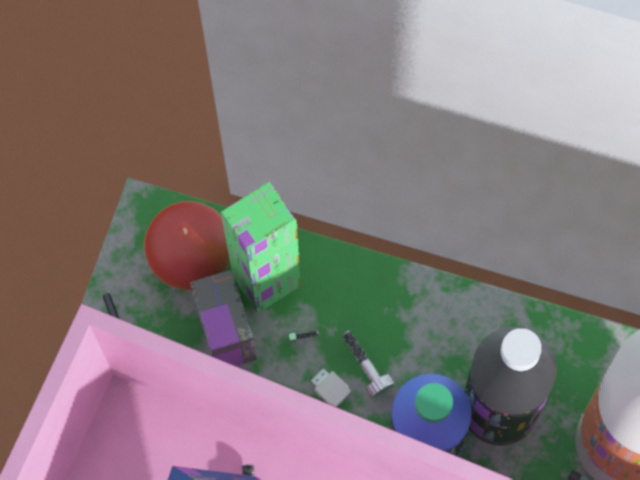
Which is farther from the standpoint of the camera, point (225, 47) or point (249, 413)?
point (225, 47)

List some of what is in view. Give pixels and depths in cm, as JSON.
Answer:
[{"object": "box", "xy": [224, 319], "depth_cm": 161.5}, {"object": "plug", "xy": [330, 388], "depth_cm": 166.6}]

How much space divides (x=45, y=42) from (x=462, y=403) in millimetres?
1111

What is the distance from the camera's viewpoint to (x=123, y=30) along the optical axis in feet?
8.18

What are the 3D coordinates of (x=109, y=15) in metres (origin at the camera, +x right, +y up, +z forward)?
(-0.277, 0.295, 2.501)

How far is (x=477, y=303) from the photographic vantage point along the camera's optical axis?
169.9 centimetres

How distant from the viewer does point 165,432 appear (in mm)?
1663

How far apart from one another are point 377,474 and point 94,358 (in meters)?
0.26

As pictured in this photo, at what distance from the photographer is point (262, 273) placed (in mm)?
1599

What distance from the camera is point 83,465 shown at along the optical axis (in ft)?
5.43

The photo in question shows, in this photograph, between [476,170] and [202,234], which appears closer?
[202,234]

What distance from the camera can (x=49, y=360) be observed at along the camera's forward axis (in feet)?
7.74

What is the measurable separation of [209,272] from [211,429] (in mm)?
138

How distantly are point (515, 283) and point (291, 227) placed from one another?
2.927ft

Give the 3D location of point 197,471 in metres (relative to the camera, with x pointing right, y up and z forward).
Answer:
(-0.099, -0.187, 1.532)

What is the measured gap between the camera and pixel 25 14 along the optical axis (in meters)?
2.50

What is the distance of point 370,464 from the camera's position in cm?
158.2
